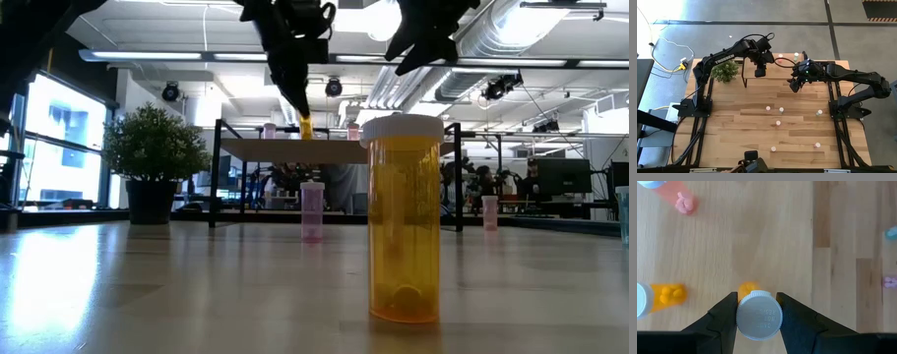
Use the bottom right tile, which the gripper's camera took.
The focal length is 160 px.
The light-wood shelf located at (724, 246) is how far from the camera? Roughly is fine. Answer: 16 centimetres
